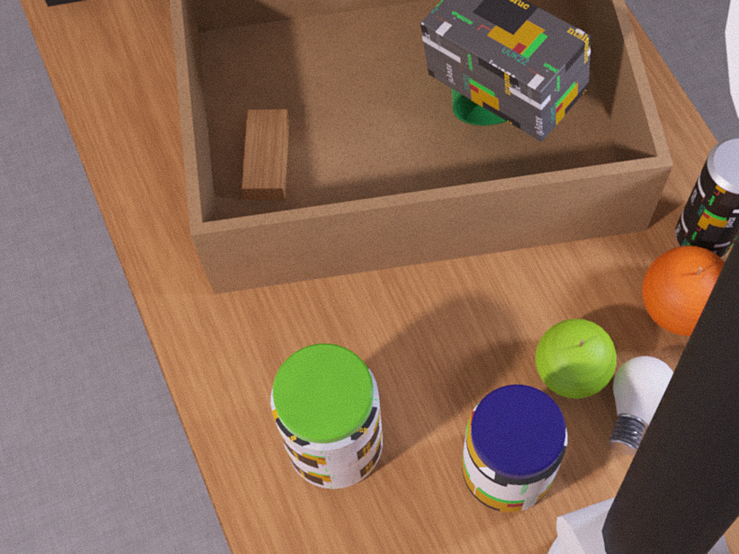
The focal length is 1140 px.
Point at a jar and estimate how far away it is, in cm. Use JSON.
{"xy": [328, 415], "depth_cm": 83.7}
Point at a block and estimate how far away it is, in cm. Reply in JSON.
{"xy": [265, 154], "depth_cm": 106.6}
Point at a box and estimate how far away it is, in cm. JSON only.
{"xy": [509, 59], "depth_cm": 93.6}
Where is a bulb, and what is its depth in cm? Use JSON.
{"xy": [636, 400], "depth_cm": 93.6}
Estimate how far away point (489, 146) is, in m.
1.087
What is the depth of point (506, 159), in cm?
108.1
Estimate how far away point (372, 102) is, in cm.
111.2
